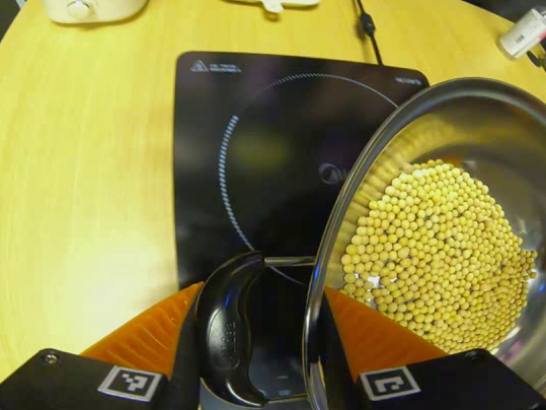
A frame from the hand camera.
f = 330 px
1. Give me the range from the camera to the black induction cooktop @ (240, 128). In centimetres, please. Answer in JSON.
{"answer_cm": 23.9}
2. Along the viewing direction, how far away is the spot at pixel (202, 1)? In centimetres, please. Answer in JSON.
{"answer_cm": 31.4}
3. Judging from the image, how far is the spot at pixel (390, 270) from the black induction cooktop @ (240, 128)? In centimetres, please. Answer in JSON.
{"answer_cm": 15.9}
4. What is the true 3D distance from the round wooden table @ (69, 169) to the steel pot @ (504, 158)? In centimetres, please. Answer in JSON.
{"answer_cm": 35.7}
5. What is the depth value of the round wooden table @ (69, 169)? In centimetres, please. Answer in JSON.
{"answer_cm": 23.5}
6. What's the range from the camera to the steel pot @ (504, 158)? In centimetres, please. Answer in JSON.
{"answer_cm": 20.6}
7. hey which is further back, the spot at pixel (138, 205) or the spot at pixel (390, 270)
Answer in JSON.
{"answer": "spot at pixel (138, 205)"}
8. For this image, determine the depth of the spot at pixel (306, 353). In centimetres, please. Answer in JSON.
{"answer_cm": 11.8}
